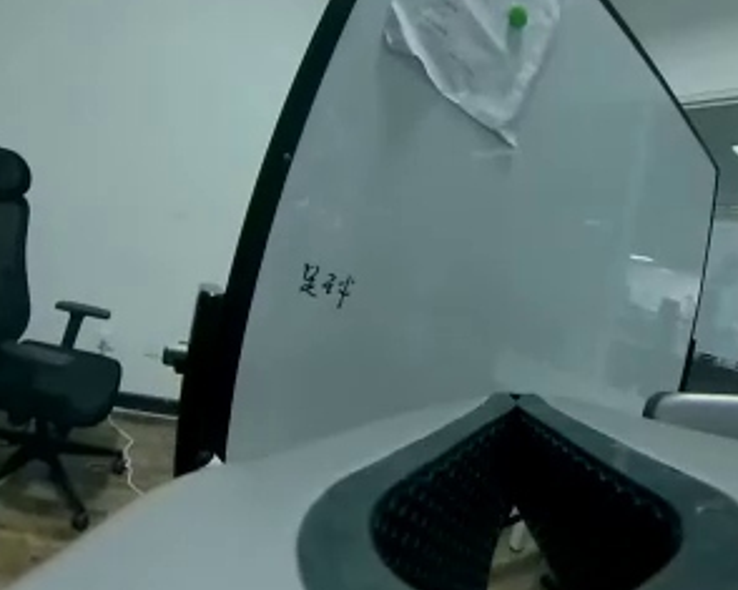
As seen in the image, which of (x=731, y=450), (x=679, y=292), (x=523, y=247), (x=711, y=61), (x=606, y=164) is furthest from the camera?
(x=711, y=61)

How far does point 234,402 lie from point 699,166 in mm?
1125

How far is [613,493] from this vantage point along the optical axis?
0.218ft

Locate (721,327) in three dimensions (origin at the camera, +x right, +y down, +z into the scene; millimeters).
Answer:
(1530, 236, 1238)

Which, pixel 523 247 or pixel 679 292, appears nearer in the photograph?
pixel 523 247

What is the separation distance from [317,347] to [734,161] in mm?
2005

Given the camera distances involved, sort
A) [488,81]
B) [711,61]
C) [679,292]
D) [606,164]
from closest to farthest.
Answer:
[488,81], [606,164], [679,292], [711,61]

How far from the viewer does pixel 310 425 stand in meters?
0.375

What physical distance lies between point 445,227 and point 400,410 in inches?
7.94

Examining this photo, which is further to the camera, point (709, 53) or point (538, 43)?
point (709, 53)

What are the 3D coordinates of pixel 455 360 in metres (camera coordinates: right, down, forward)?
(0.096, 0.077, 0.438)

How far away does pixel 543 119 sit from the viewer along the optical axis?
0.417 meters

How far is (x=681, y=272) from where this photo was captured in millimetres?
749

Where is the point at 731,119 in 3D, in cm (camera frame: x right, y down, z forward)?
(172.6, -81.6, 114.0)

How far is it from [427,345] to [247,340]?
0.182m

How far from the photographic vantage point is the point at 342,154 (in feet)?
1.072

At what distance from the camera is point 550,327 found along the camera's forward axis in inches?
20.14

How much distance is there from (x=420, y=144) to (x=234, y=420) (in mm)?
302

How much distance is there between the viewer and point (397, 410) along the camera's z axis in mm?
416

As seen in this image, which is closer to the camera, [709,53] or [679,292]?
[679,292]

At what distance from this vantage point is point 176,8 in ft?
5.563

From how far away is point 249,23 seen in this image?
1.855 meters

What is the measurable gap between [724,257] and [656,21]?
62.17 inches
